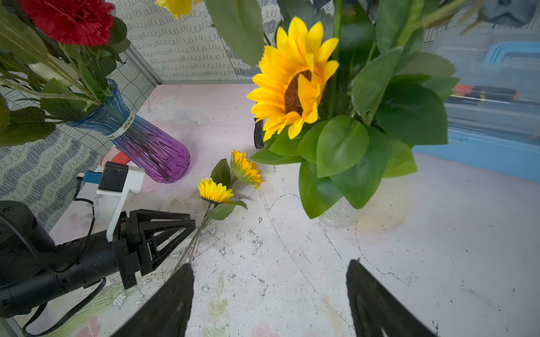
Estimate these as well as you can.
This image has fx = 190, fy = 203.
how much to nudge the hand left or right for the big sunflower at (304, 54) right: 2.4 cm
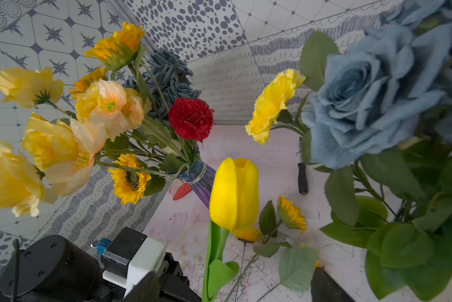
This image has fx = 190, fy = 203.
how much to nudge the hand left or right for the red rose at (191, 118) left: 6.7 cm
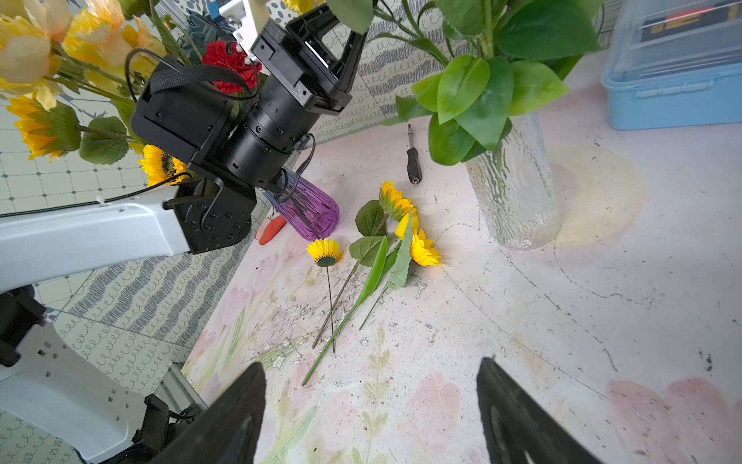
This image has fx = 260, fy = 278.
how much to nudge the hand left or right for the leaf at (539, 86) right: 11.4 cm
